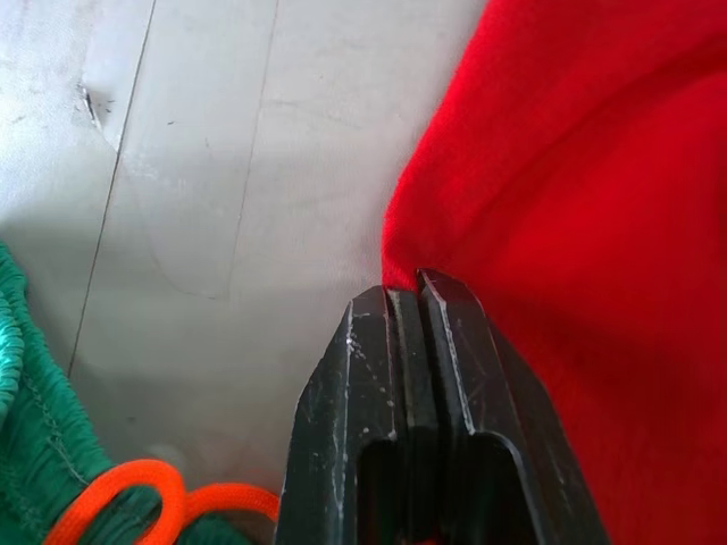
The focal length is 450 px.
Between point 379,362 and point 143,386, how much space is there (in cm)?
6.2

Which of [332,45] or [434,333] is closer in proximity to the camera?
[434,333]

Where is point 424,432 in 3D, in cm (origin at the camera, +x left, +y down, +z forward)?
(-0.8, 2.1, 5.8)

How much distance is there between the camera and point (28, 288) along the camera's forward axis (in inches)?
4.11

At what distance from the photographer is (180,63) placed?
11.4 cm

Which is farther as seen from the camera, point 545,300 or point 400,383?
point 545,300

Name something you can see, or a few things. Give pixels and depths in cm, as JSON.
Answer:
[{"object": "orange drawstring", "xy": [173, 500], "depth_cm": 7.4}]

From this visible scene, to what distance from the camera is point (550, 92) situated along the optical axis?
3.81 inches

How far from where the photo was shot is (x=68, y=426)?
0.277 feet

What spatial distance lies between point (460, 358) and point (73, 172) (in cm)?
10.6

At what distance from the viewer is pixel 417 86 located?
10.6cm

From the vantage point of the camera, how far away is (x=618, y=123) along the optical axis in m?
0.101

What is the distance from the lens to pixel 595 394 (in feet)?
0.303

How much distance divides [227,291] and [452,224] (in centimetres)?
5.2

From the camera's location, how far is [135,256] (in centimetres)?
10.5

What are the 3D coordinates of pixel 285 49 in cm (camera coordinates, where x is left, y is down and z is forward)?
(2.0, -5.6, 11.2)

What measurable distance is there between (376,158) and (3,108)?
0.100 metres
